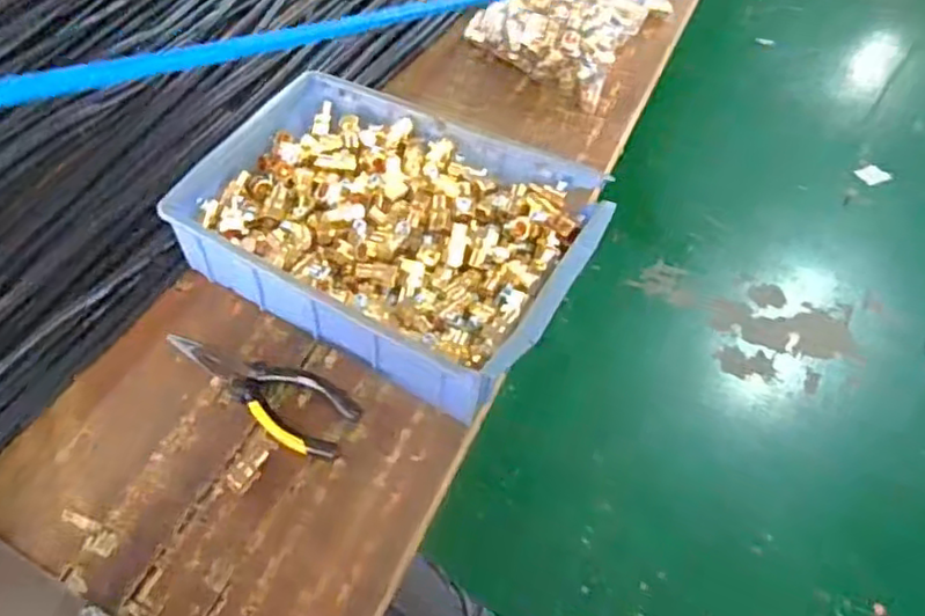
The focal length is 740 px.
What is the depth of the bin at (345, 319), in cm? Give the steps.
Opposite edges: (215, 147), (543, 334)
Physical size across the view ≈ 30.8 cm
Size in pixels = √((543 - 215)² + (334 - 147)²) = 378 px
Distance from the camera = focal length · physical size / size in pixels = 740 · 30.8 / 378 = 60.3 cm
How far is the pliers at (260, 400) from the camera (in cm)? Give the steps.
Opposite edges: (170, 335), (351, 425)
Physical size across the view ≈ 14.9 cm
Size in pixels = √((351 - 170)² + (425 - 335)²) = 202 px
Distance from the camera = focal length · physical size / size in pixels = 740 · 14.9 / 202 = 54.6 cm
